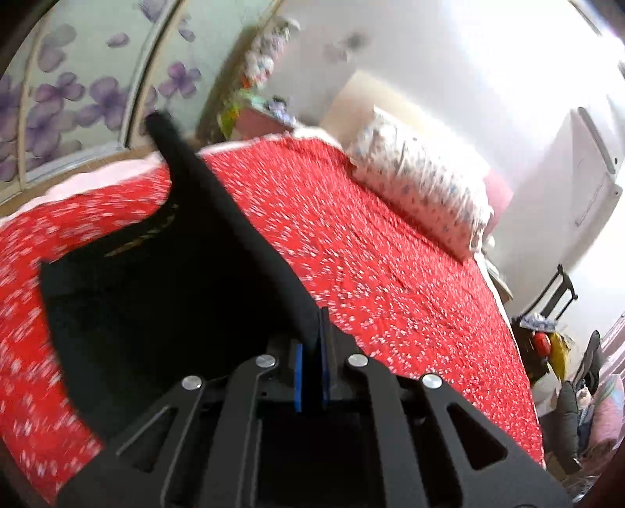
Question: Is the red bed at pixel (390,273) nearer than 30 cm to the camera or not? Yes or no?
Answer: No

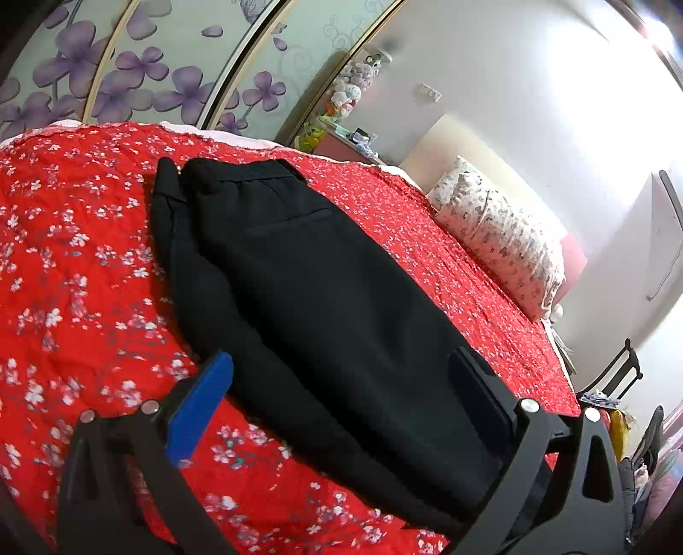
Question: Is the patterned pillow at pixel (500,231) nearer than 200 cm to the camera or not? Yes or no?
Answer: Yes

